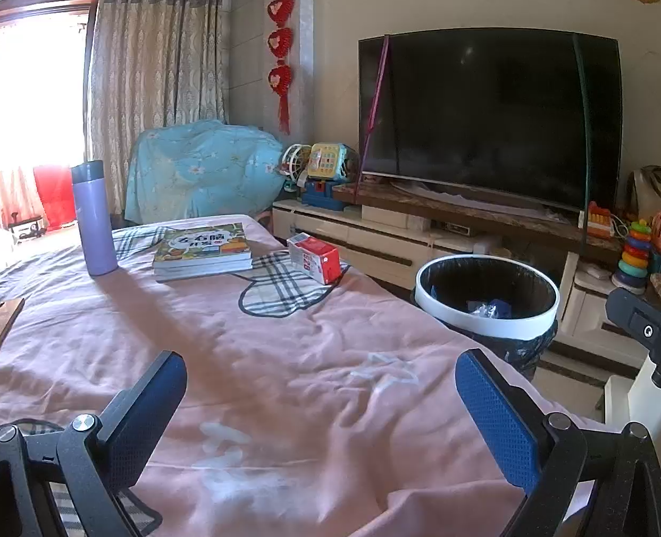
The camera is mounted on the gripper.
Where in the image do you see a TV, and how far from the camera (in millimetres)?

(490,118), 1122 mm

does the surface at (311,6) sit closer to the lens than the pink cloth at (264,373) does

Nope

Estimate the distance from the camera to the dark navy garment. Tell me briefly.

I can't spot any dark navy garment.

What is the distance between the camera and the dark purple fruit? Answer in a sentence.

I'd need a view that shows the dark purple fruit, and this one doesn't.

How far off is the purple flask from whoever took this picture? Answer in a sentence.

The camera sees the purple flask at a depth of 444 mm.

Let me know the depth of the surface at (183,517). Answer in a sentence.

Seen from the camera, the surface at (183,517) lies at a depth of 145 mm.

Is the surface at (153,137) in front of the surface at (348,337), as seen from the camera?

Nope

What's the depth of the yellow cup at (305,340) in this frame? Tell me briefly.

I can't see the yellow cup here.

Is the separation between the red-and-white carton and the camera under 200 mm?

Nope

